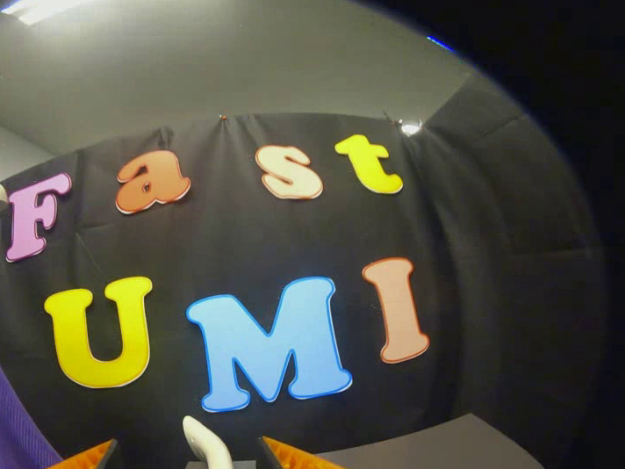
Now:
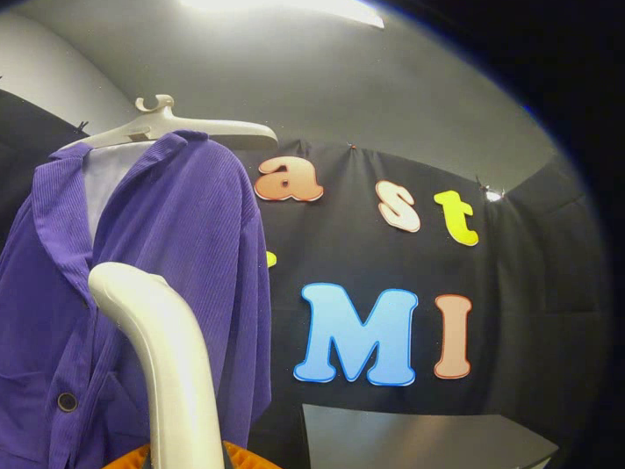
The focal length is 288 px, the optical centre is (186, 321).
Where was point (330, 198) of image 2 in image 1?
[201, 189]
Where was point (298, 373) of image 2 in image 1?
[207, 405]
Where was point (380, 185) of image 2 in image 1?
[262, 154]
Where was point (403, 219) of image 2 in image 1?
[298, 185]
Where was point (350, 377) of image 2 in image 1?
[268, 397]
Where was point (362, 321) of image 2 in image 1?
[267, 330]
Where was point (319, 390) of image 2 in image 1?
[235, 419]
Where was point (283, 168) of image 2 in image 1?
[144, 169]
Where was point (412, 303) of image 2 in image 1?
[327, 290]
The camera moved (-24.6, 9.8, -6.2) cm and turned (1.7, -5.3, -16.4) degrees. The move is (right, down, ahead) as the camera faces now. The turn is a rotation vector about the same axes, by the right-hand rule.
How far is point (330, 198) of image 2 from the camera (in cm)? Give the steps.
Same point in image 1: (201, 189)
Lens distortion: too large to triangulate
Estimated depth: about 75.7 cm
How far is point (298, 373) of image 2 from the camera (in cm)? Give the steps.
Same point in image 1: (207, 405)
Lens distortion: too large to triangulate
Estimated depth: about 68.6 cm
